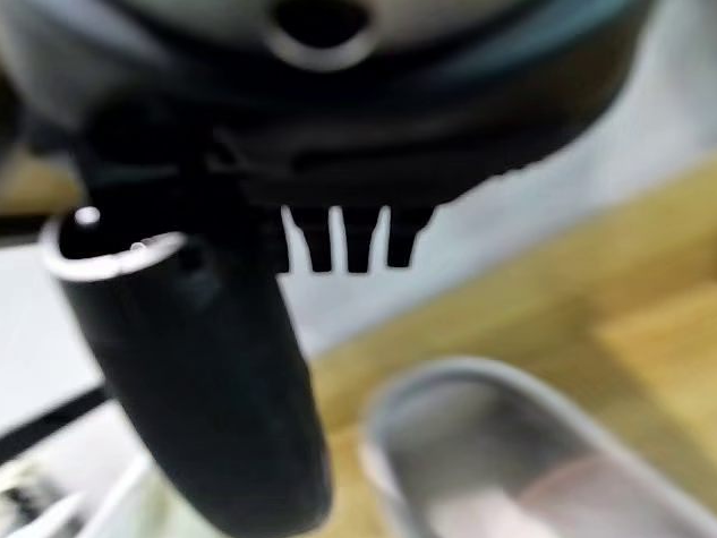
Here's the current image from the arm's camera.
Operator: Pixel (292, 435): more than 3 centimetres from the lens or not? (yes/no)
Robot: Yes
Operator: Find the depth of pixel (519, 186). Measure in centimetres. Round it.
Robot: I'd say 25 centimetres.
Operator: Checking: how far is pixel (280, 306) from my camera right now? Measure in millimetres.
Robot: It's roughly 70 millimetres from the lens.
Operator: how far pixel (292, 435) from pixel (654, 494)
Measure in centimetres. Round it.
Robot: Estimated: 13 centimetres.
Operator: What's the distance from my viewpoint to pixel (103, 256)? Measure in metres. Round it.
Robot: Estimated at 0.06 metres.
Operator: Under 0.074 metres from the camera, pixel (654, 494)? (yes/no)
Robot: No
